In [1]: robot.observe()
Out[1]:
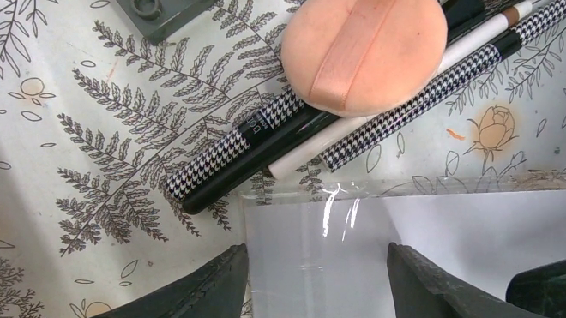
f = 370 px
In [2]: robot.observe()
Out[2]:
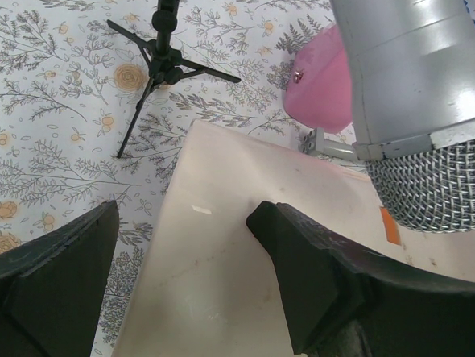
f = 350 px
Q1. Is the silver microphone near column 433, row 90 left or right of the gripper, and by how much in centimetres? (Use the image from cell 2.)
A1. 7.0 right

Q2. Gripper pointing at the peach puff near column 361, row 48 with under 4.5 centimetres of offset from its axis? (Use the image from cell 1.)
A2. no

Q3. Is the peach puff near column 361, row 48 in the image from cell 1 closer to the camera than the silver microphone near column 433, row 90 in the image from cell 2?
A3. no

